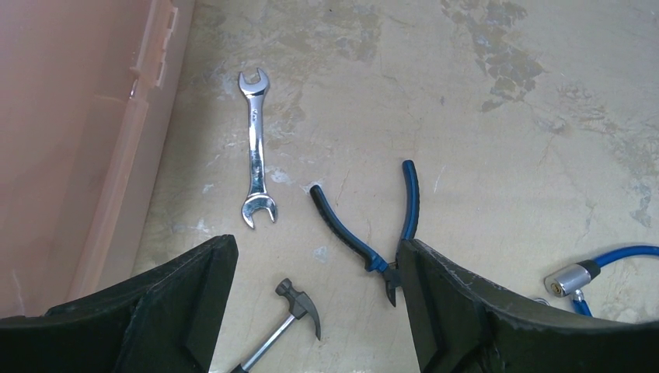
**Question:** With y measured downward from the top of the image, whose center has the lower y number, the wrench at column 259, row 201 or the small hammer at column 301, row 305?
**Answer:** The wrench

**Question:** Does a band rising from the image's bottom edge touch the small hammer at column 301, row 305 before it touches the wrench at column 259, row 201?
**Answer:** Yes

